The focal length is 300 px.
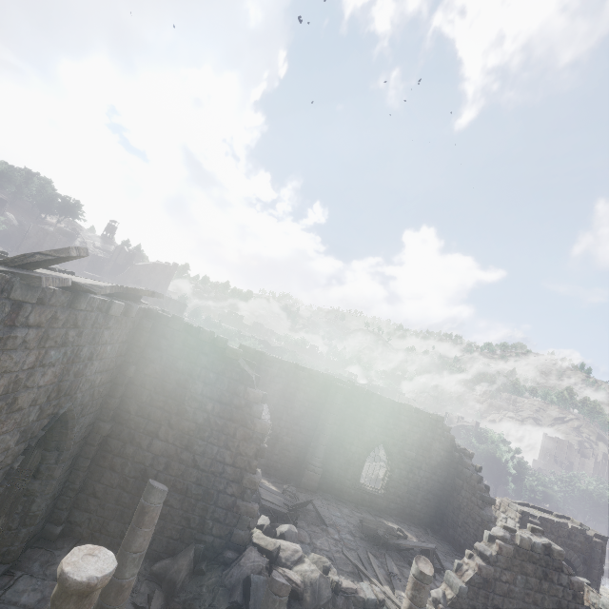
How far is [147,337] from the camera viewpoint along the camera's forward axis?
32.7ft

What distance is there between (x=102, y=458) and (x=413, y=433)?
18119 millimetres

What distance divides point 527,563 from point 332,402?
36.5 ft

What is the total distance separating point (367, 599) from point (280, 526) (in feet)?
12.4

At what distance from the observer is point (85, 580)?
11.4ft

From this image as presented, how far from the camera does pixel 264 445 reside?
1045 cm

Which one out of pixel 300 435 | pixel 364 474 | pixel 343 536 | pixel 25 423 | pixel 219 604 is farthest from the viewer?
pixel 364 474

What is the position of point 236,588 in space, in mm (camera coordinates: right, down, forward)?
(-1896, 7914, 8484)

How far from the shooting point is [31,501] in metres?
7.61

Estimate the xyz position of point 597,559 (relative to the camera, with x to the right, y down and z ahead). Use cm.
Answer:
(1971, 1721, 2052)

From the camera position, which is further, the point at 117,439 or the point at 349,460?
the point at 349,460

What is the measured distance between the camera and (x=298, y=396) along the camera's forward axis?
65.0ft

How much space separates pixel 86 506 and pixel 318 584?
24.2 feet

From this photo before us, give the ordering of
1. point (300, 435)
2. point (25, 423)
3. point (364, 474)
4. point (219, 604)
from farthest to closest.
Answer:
point (364, 474) → point (300, 435) → point (219, 604) → point (25, 423)

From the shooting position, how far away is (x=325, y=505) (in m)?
17.2

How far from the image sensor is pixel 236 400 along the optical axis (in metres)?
10.1

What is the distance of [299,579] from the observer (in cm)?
916

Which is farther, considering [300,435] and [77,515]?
[300,435]

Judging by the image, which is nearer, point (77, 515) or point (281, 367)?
point (77, 515)

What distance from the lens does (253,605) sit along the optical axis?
8195 millimetres

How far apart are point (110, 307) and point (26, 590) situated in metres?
6.75

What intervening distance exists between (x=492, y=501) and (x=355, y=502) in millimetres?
7915

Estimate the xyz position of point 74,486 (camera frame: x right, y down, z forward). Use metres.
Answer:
(-6.63, 5.26, 8.78)
